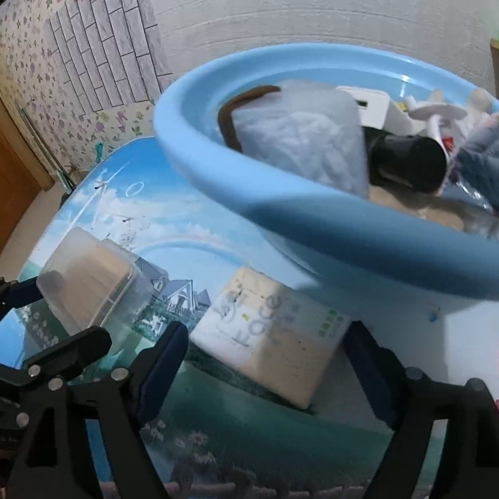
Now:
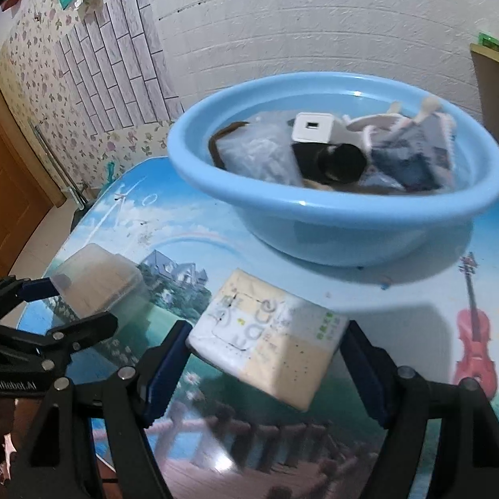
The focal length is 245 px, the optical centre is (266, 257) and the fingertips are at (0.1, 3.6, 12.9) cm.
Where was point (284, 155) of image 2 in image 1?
[350, 142]
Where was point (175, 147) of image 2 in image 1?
[164, 118]
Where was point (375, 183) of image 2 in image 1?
[457, 196]
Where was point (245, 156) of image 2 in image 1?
[284, 137]
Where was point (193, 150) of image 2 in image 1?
[193, 122]
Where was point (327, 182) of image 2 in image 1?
[379, 183]
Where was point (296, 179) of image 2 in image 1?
[361, 182]
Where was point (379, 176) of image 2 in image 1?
[463, 187]
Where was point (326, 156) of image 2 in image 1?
[384, 148]
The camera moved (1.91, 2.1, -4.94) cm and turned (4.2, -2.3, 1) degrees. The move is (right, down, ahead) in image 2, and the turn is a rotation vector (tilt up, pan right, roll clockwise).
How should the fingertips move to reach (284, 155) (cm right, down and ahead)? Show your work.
Same point in image 1: (350, 142)
Lens distortion: noticeable, but triangulation still works here
Without the rotation = (350, 142) rotated by (-4.2, 2.3, -1) degrees = (356, 160)
Parallax in x = 356 - 284 = 72 px
Pixels from centre = 356 - 266 = 90 px
Depth = (focal length * move right - pixels from centre * move ahead) / parallax = (245 * 1.91 - 90 * (-4.94)) / 72 = (467.95 - (-444.6)) / 72 = 912.55 / 72 = 12.7 cm
Right of the camera ~ 1.0 cm
Down from the camera ~ -5.7 cm
Offset = (right, down, depth) - fingertips = (1.0, -5.7, 12.7) - (0.1, 3.6, 12.9) = (0.9, -9.3, -0.2) cm
Between the fingers? no
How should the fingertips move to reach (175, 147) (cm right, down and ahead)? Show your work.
Same point in image 1: (164, 118)
Lens distortion: too large to triangulate
Depth by eye ~ 12.8 cm
Right of the camera ~ -5.4 cm
Down from the camera ~ -6.6 cm
Offset = (right, down, depth) - fingertips = (-5.4, -6.6, 12.8) - (0.1, 3.6, 12.9) = (-5.5, -10.2, -0.1) cm
Between the fingers? no
